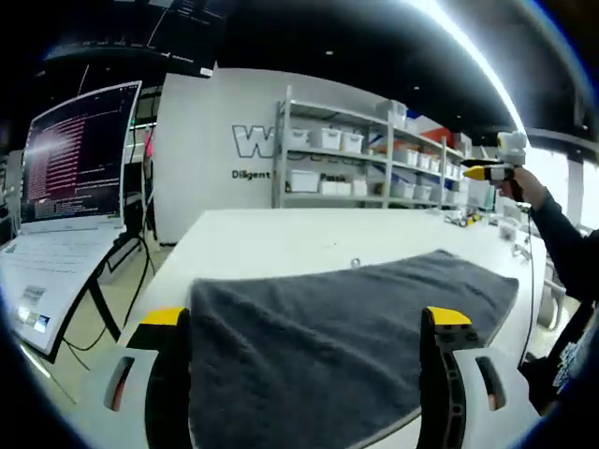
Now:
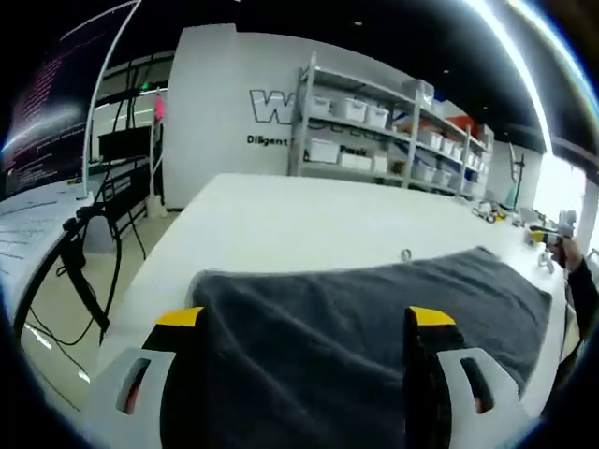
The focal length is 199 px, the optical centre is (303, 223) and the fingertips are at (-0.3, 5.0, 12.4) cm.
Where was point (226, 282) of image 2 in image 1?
[214, 286]
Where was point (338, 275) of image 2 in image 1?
[293, 279]
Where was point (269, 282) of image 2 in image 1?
[246, 285]
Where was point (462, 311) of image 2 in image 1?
[398, 301]
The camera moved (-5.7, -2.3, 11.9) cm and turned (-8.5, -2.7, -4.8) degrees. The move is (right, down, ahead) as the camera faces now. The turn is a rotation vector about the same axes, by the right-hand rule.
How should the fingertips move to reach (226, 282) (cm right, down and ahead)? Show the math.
Match in image 1: (214, 286)
Lens distortion: too large to triangulate
Estimated depth ≈ 22.2 cm
Right of the camera ≈ -9.3 cm
Down from the camera ≈ 7.1 cm
Offset = (right, down, depth) − fingertips = (-9.3, 7.1, 22.2) − (-0.3, 5.0, 12.4) = (-9.0, 2.1, 9.8) cm
Between the fingers? no
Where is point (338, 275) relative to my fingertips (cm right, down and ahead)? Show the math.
Match in image 1: (293, 279)
Lens distortion: small
Corrected for the turn = (293, 279) rotated by (8.5, 2.7, 4.8) degrees = (299, 248)
Parallax in x = 299 − 338 = -39 px
Pixels from centre = 299 − 303 = -4 px
Depth = (focal length × move right − pixels from centre × move ahead) ÷ parallax = (199 × (-5.7) − (-4) × 11.9) ÷ (-39) = (-1134.3 − (-47.6)) ÷ (-39) = -1086.7 ÷ (-39) = 27.9 cm
Right of the camera ≈ 5.1 cm
Down from the camera ≈ 7.6 cm
Offset = (right, down, depth) − fingertips = (5.1, 7.6, 27.9) − (-0.3, 5.0, 12.4) = (5.4, 2.6, 15.5) cm
Between the fingers? no
